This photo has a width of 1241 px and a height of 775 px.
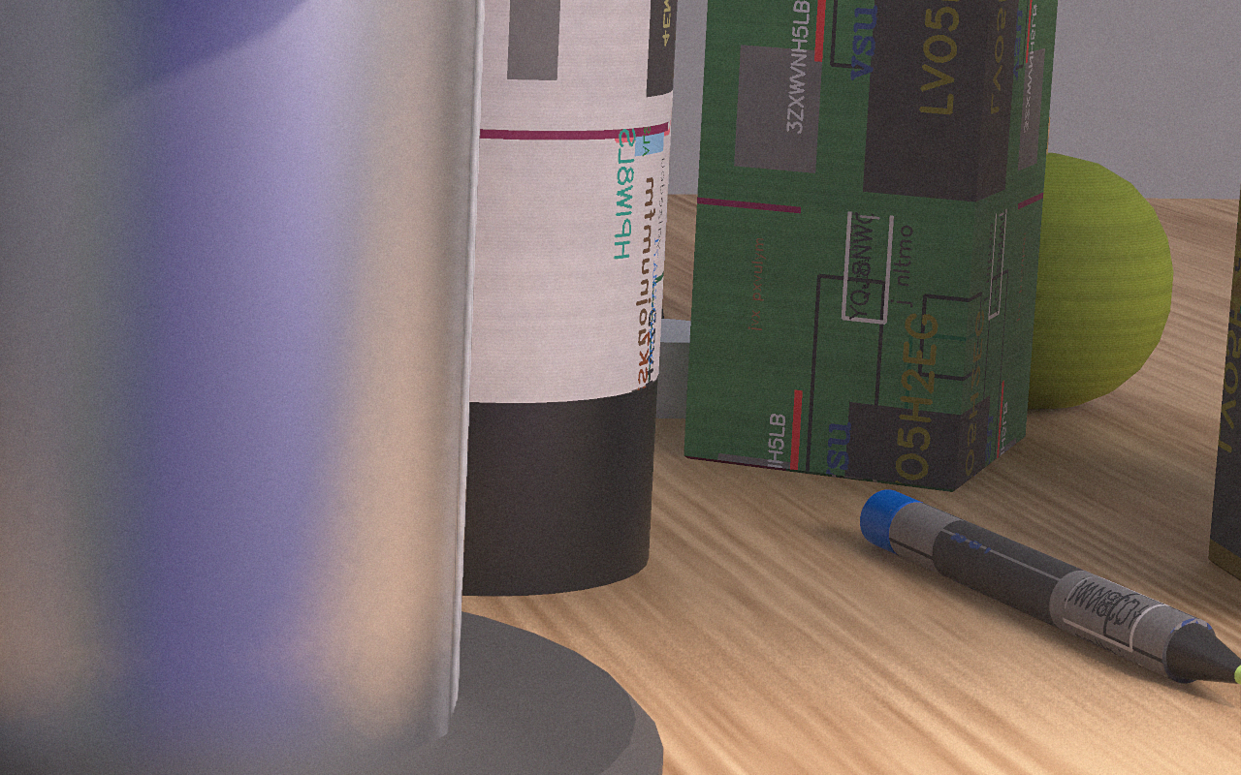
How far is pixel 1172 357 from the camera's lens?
920 mm

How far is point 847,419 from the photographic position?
72.8cm

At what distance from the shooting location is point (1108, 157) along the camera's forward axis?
12.548ft

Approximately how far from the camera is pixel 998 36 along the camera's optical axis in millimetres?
711

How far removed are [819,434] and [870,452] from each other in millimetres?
13

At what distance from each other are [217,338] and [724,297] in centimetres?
37.6

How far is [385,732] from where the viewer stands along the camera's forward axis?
39.0cm

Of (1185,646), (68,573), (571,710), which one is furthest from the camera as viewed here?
(1185,646)

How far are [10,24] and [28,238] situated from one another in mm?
26

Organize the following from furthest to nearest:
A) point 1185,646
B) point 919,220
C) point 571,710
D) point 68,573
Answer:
1. point 919,220
2. point 1185,646
3. point 571,710
4. point 68,573

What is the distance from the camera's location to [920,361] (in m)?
0.72

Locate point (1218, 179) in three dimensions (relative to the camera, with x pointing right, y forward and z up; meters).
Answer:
(0.750, 3.778, 0.261)

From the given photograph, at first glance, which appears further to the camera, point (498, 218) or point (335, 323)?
point (498, 218)

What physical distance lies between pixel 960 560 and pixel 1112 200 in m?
0.20

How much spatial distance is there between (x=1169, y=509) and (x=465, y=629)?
0.30 meters

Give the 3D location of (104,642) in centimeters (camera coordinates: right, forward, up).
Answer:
(-6.4, 37.1, -3.1)

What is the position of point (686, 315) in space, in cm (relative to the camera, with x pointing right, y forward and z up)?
(2.1, 95.5, 2.3)

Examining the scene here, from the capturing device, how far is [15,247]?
0.36 meters

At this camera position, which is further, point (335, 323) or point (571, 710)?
point (571, 710)

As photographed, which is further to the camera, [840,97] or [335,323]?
[840,97]

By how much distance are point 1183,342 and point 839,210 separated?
0.26 m

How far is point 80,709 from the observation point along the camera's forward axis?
37.3cm

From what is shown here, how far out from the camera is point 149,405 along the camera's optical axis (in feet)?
1.20
